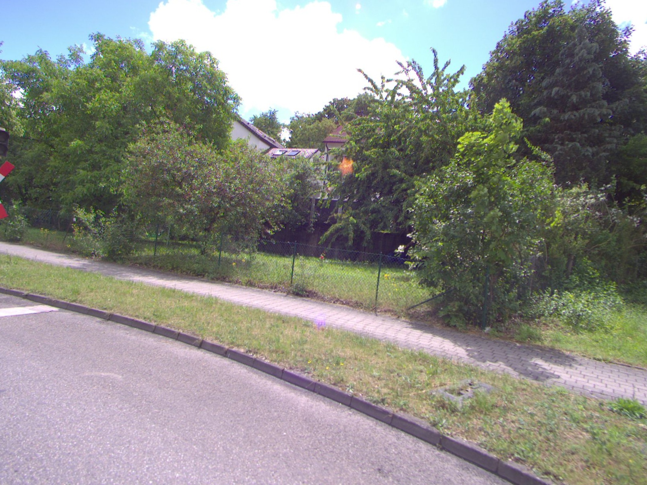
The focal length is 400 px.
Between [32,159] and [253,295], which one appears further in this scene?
[32,159]

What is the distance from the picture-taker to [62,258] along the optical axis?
11724mm

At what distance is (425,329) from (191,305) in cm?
443

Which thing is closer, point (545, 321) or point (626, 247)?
point (545, 321)

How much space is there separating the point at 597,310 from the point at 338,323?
650 cm

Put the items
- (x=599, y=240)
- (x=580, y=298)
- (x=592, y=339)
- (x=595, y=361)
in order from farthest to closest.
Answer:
(x=599, y=240) > (x=580, y=298) > (x=592, y=339) > (x=595, y=361)

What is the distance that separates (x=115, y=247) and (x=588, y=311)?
512 inches

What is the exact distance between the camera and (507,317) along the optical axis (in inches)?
341

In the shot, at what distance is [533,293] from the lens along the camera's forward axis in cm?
1069

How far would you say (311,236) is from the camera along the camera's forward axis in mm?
25999

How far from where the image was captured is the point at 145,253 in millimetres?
14386

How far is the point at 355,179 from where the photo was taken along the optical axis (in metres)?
20.1

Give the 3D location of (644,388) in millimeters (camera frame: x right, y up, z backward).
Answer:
(4349, -1903, -5435)

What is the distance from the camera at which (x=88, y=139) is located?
56.5 ft

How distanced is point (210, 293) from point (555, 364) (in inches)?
265

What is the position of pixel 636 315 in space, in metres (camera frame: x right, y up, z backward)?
(8.24, -1.84, -10.60)

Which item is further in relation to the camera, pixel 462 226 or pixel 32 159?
pixel 32 159

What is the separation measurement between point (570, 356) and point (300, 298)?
5.54 meters

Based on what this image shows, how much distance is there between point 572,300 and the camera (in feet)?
29.2

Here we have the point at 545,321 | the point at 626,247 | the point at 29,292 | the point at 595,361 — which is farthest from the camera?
the point at 626,247

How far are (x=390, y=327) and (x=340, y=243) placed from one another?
58.9ft

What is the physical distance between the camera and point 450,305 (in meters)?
8.77

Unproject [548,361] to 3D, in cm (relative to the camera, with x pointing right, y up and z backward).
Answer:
(352, -181, -627)
